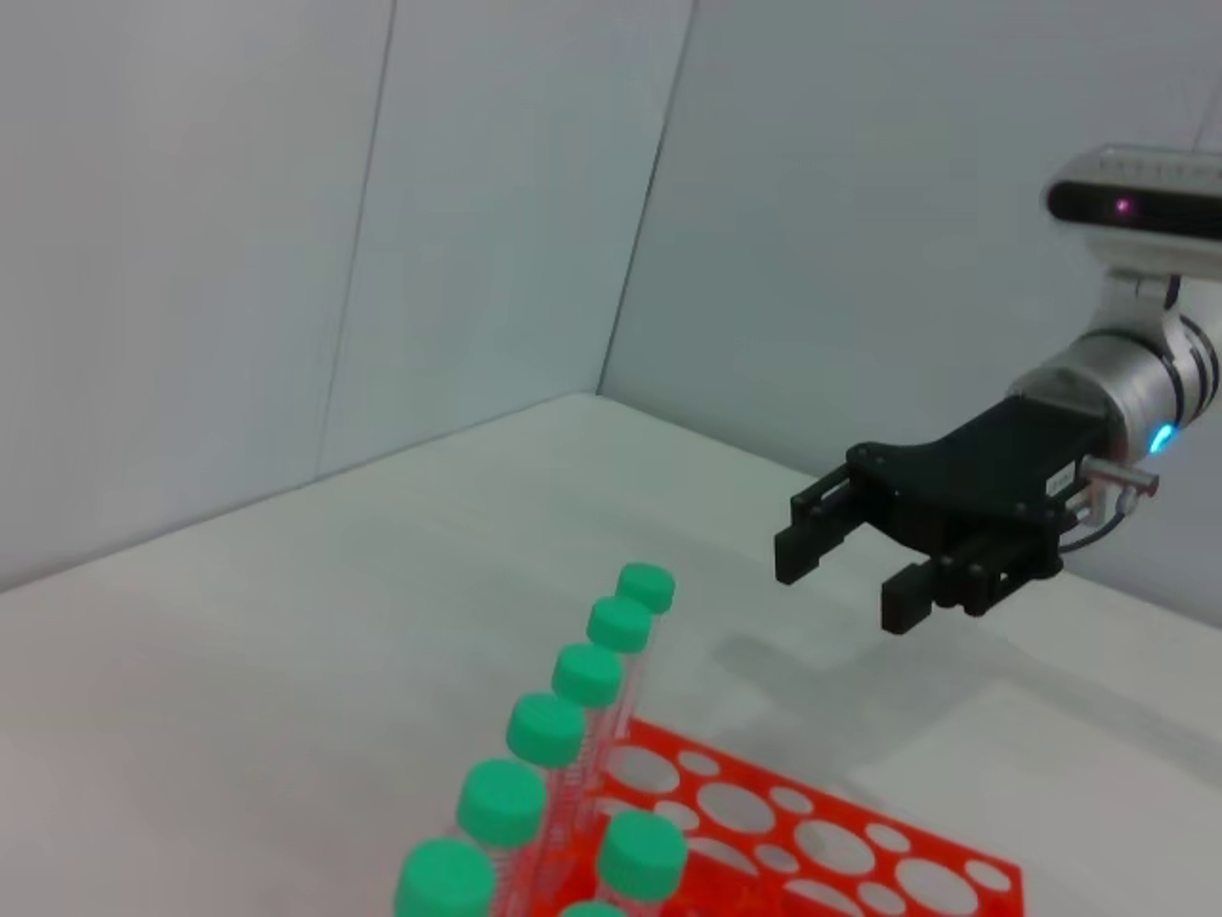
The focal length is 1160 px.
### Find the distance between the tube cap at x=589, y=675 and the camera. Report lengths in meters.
Roughly 0.354 m.

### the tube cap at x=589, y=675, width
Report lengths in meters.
Somewhere near 0.021 m.

